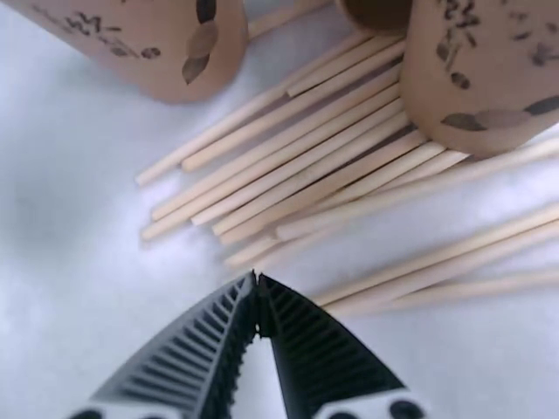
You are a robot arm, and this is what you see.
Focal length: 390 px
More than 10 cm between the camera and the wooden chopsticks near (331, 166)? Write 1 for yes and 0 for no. 1
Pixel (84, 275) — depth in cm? Around 14.9 cm.
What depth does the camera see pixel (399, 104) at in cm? Around 14.2 cm.
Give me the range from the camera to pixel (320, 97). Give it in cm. Around 14.6 cm.
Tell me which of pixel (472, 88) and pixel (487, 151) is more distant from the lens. Pixel (487, 151).
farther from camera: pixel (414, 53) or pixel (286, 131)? Pixel (286, 131).
